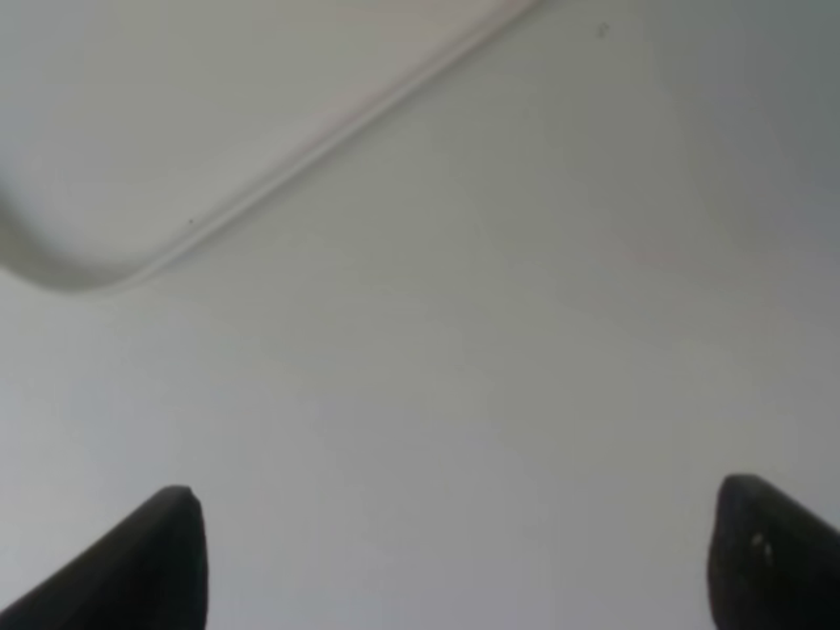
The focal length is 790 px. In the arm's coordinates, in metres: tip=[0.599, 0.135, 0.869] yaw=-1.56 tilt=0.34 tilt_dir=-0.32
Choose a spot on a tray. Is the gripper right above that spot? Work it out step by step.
Tray: pixel (155, 114)
Going straight down, the gripper lands at: (390, 381)
Gap right in the image ≈ -0.068 m
Gap up in the image ≈ 0.082 m
Image right, in the arm's axes = (cos(yaw), sin(yaw)) = (cos(-1.56), sin(-1.56)) = (0.011, -1.000)
Image up, in the arm's axes = (-sin(yaw), cos(yaw)) = (1.000, 0.011)
Move = gap right · image right + gap up · image up = -0.068 · (0.011, -1.000) + 0.082 · (1.000, 0.011) = (0.081, 0.069) m
New position = tip + move = (0.599, 0.135) + (0.081, 0.069) = (0.680, 0.204) m
Distance to move = √(0.081² + 0.069²) = 0.106 m
Lined up (within 0.02 m)? 0.106 ≥ 0.02, so no
